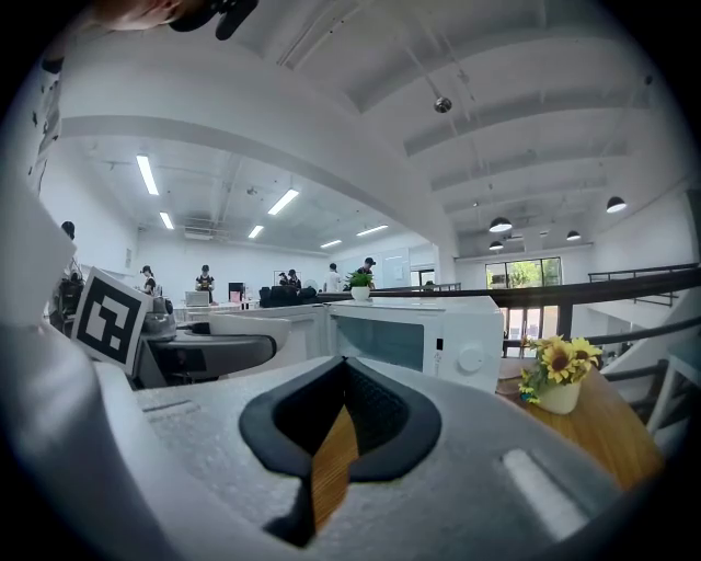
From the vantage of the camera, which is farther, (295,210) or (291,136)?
(295,210)

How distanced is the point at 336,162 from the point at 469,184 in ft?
11.568

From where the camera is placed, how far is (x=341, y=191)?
1781mm

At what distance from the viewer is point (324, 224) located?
5.102 meters

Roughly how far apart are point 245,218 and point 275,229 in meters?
1.007

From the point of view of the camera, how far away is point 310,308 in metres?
0.460

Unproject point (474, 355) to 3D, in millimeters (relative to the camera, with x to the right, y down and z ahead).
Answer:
(192, 119, 202)

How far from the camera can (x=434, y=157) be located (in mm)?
2687

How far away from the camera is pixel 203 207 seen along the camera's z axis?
332.3 cm

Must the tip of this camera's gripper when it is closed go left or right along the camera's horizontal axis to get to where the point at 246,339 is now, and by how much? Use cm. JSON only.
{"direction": "left", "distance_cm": 8.0}

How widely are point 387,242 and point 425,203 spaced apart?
84.31 inches

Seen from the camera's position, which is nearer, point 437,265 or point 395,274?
point 437,265

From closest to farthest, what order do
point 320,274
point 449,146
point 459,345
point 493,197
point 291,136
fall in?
1. point 459,345
2. point 291,136
3. point 449,146
4. point 493,197
5. point 320,274

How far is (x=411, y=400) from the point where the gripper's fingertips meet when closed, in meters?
0.060

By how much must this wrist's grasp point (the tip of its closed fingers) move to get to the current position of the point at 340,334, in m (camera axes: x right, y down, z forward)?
(-0.023, 0.139, 0.432)

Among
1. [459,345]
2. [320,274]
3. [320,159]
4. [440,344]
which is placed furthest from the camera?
[320,274]

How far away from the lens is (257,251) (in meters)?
5.070

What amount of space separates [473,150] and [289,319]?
4.123 metres

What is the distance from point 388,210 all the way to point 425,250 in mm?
3126

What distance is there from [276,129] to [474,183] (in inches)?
165.39

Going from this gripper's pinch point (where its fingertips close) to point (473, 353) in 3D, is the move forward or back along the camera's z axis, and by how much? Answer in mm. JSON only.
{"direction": "forward", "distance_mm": 98}

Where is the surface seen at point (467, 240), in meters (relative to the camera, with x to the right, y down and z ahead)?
(4.063, -1.283, 4.914)

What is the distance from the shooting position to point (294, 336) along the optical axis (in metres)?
0.427

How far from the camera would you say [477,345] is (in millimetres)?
209

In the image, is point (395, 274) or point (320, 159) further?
point (395, 274)

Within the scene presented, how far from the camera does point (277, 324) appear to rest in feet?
0.475

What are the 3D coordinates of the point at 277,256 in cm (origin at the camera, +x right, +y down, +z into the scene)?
(-238.8, -69.9, 526.9)
